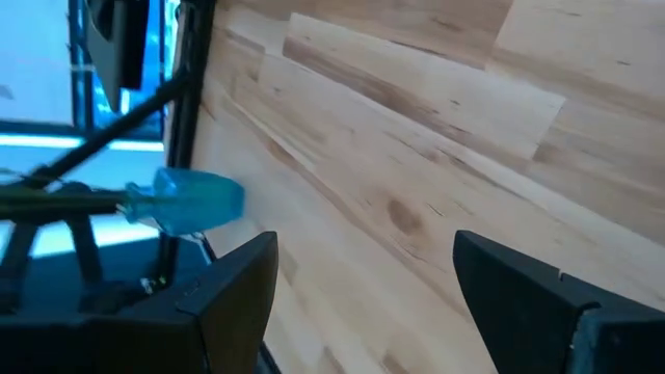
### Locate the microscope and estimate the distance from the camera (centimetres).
No microscope in this image

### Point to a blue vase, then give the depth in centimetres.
(187, 199), 39.7 cm

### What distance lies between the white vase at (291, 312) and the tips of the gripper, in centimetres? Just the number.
Not found

